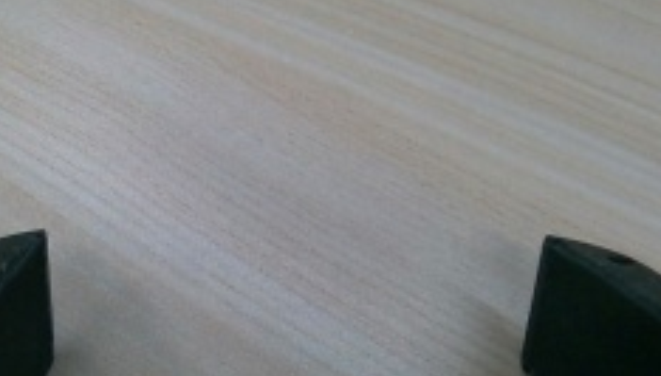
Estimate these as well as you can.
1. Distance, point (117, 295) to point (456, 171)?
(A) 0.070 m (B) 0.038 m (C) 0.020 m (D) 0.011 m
(A)
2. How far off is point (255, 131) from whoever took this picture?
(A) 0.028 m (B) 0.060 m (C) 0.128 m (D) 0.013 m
(C)
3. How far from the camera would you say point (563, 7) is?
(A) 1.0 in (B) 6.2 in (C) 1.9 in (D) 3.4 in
(B)
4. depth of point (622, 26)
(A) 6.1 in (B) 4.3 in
(A)
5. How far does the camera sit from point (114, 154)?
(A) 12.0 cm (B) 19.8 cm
(A)
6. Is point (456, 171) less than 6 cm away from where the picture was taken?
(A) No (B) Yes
(A)
